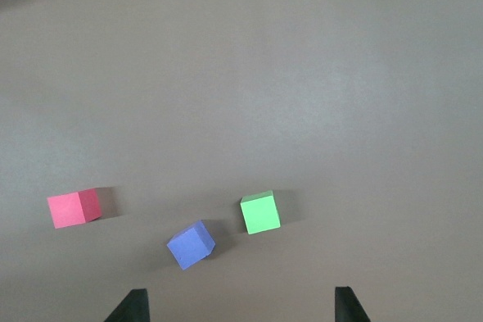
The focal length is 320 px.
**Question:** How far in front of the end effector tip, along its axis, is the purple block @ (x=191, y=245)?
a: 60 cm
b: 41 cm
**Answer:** b: 41 cm

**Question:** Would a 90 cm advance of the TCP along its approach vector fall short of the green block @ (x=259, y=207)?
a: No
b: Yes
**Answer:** a: No

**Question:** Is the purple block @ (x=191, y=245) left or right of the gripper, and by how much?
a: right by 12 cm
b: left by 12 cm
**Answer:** b: left by 12 cm

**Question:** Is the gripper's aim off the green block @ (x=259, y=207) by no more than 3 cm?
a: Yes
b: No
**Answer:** b: No

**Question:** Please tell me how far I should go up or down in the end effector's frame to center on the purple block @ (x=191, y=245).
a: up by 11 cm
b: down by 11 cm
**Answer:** b: down by 11 cm

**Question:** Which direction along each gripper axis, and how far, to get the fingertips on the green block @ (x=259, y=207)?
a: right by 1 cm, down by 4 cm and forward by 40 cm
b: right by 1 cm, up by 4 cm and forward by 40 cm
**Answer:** a: right by 1 cm, down by 4 cm and forward by 40 cm

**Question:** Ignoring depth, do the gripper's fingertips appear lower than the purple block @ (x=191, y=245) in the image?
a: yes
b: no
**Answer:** a: yes

